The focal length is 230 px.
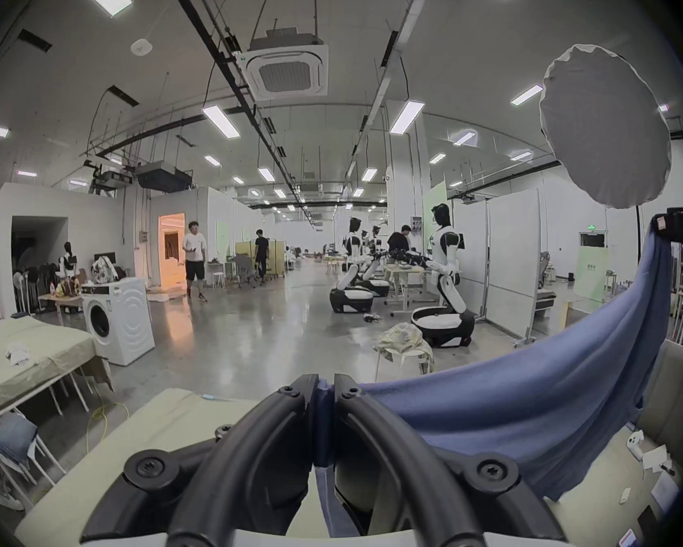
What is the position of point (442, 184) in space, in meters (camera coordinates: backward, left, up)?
(-3.242, -1.594, 1.381)

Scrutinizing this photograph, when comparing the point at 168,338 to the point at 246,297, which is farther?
the point at 246,297

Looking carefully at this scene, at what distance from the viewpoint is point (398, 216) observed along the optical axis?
5.810 metres

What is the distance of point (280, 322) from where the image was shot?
10.835 feet

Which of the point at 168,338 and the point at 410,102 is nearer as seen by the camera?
the point at 168,338

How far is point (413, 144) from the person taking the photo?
219.09 inches

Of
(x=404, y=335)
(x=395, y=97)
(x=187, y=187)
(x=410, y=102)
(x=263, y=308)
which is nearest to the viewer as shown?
(x=404, y=335)

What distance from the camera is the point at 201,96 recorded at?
376.4 centimetres

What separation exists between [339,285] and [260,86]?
3235mm

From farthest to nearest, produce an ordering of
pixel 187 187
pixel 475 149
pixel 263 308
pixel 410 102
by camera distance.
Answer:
pixel 475 149, pixel 187 187, pixel 263 308, pixel 410 102

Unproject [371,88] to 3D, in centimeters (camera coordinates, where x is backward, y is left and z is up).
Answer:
(-457.2, -83.3, 463.5)

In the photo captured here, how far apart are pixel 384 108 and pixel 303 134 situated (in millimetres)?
2804

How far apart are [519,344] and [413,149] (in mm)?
5441

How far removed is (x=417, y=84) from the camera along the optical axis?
13.995 ft

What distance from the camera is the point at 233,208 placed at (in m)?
7.272

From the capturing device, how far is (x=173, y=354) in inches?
77.47

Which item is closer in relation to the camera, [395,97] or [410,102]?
[410,102]

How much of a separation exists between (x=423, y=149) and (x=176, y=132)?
7626 mm

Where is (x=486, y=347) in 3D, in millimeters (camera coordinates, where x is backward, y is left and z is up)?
(-2207, -1653, -820)

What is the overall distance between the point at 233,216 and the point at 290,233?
6.902ft

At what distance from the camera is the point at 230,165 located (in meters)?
7.343

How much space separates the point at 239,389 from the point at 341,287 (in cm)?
248.8

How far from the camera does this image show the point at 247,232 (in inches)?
291.79
